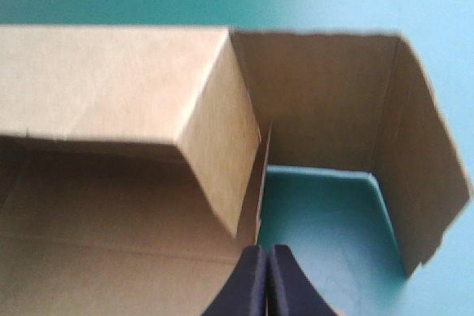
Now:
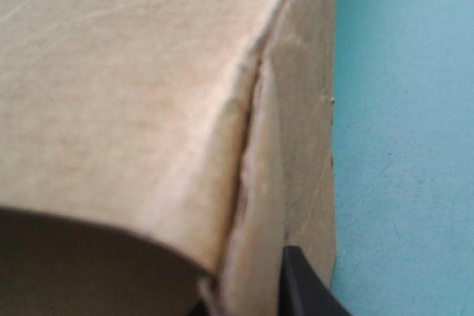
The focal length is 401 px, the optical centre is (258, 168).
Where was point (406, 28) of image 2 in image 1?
[290, 24]
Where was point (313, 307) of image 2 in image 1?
on the gripper
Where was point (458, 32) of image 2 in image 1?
[321, 25]
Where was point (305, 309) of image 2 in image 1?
on the gripper
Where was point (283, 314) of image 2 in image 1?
on the gripper
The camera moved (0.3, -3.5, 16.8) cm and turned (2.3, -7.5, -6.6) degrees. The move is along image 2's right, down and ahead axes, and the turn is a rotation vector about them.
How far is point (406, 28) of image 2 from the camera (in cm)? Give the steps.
Same point in image 1: (290, 24)
Lens distortion: small
Without the rotation = (290, 24) rotated by (-2.3, 7.5, 6.6) degrees = (359, 47)
Disparity in x = 359 - 406 = -47 px
Pixels from centre = 359 - 258 = 101 px
Depth = (focal length * move right - pixels from centre * move ahead) / disparity = (401 * 0.3 - 101 * 16.8) / (-47) = (120.3 - 1696.8) / (-47) = -1576.5 / (-47) = 33.5 cm
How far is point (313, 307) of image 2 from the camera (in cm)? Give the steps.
Same point in image 1: it moves with the camera, so can't triangulate
Depth by eye ≈ 8.4 cm
